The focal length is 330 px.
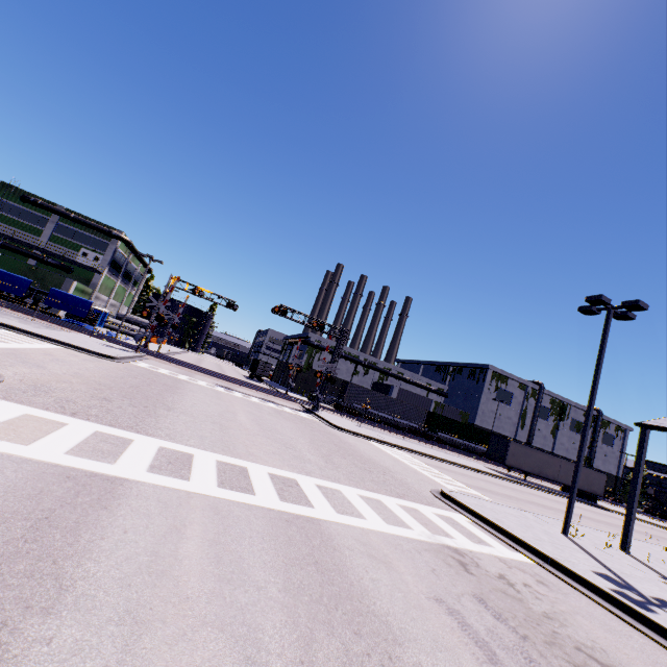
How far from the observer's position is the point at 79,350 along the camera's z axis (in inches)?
767

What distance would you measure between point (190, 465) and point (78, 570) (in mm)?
4164

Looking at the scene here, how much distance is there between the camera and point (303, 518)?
269 inches

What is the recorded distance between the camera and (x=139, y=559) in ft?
13.1

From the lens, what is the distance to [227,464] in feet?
28.1

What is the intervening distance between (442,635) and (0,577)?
16.9ft

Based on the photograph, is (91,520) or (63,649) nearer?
(63,649)

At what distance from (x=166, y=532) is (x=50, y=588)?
1624 millimetres

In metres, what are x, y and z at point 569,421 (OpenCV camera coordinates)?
(46.94, 17.51, 66.31)

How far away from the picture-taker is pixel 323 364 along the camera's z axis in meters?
33.2

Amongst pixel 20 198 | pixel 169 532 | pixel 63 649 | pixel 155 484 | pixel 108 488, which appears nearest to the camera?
pixel 63 649

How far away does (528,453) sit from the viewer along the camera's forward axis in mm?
35844

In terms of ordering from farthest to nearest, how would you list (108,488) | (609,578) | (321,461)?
1. (321,461)
2. (609,578)
3. (108,488)

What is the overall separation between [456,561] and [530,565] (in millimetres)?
3124

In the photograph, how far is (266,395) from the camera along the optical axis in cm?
3344

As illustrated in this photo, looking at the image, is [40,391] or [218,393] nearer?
[40,391]

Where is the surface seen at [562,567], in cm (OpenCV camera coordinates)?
(611, 625, 891)

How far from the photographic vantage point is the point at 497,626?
5.25 metres

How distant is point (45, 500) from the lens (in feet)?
14.8

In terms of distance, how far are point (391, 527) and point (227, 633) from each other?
218 inches

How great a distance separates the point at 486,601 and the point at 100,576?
6133mm

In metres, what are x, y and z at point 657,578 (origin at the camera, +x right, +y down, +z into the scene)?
(10.70, 8.12, 11.03)
